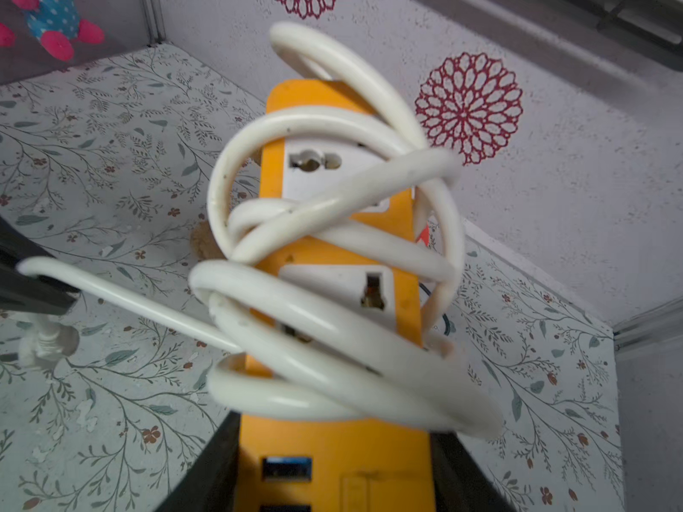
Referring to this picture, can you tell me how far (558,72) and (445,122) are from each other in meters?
0.164

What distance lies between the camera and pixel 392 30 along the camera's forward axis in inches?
18.49

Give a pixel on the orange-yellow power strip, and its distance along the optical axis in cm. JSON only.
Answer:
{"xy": [310, 94], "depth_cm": 9.0}

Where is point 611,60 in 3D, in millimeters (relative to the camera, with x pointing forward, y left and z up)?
(369, -345, 234)

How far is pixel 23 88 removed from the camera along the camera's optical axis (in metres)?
0.485

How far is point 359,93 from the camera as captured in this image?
8.1 cm

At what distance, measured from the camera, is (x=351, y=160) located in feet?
0.275

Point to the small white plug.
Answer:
(46, 342)

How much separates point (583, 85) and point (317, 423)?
1.759 feet

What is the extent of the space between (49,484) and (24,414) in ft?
0.225

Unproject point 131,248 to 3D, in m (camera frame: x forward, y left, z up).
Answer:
(0.388, 0.291, 0.010)

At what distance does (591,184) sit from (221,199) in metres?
0.578

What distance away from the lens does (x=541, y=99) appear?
0.428 metres

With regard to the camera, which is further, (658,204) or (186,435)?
(658,204)

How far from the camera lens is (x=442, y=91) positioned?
489 millimetres

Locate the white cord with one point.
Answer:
(328, 319)

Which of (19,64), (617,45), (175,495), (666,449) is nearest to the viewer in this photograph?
(175,495)

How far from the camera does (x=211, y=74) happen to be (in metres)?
0.655

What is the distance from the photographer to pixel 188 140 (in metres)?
0.526

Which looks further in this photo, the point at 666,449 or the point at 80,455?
the point at 666,449
